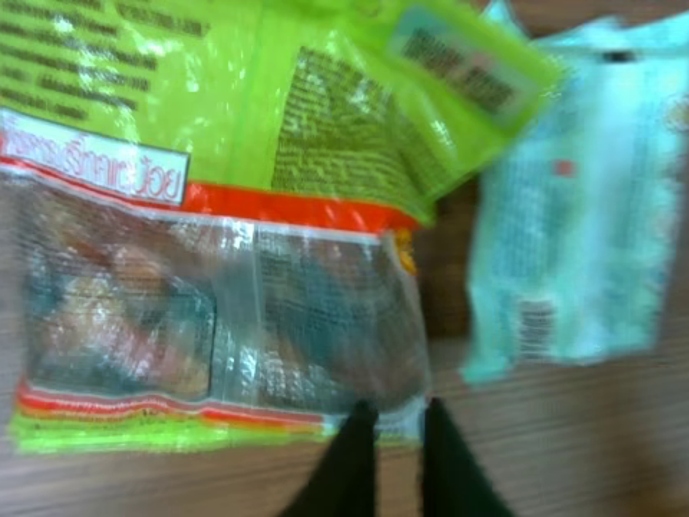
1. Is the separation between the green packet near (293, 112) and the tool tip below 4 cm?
No.
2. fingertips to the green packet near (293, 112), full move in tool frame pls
Left: 2.8 cm, up: 5.3 cm, forward: 5.8 cm.
